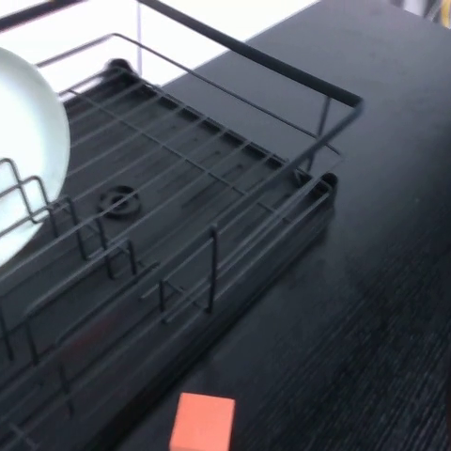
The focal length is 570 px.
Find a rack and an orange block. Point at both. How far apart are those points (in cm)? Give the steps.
Rack: pixel (215, 188), depth ~ 58.8 cm
Orange block: pixel (203, 423), depth ~ 37.7 cm
Gap across the image ~ 17.3 cm
Depth gap = 58.8 - 37.7 = 21.1 cm
Straight-line distance = sqrt(gap across the image**2 + depth gap**2) = sqrt(17.3**2 + 21.1**2) = 27.3 cm
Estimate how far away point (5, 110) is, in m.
0.446
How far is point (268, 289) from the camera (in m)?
0.511
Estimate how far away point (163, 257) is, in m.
0.513
